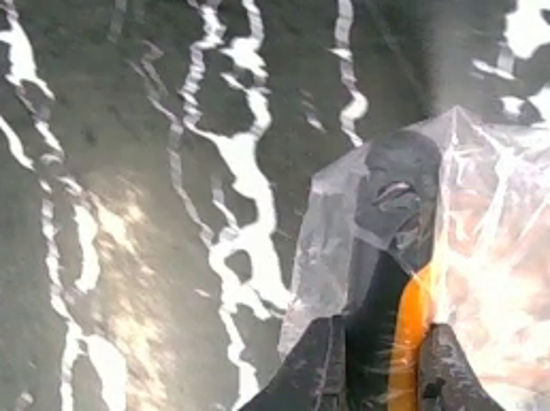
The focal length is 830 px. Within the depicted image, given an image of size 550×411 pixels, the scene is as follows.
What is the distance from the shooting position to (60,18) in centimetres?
25.3

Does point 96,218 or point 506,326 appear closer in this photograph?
point 506,326

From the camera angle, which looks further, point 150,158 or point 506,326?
point 150,158

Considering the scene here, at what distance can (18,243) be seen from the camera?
26.6 cm

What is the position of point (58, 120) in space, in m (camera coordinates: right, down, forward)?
(-0.063, -0.025, 0.258)

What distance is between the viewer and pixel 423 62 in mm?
251

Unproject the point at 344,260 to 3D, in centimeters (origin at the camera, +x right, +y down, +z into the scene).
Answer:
(1.2, 1.0, 14.7)

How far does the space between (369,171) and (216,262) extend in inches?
4.90

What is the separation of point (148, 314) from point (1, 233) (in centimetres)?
5.0

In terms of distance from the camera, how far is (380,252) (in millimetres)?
142

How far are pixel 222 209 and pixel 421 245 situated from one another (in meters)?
0.13

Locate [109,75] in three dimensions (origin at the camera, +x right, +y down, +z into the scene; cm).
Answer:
(-4.8, -3.8, 25.5)

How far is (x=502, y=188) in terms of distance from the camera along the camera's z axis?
0.15 m

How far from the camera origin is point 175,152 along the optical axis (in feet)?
0.85

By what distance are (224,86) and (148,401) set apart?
0.343ft

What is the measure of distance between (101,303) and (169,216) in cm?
3.6

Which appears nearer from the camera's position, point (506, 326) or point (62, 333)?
point (506, 326)

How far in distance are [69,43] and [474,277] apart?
0.15 meters

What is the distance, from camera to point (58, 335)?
0.27 meters

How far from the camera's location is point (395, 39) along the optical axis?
0.25m

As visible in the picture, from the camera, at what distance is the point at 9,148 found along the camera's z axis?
0.26m
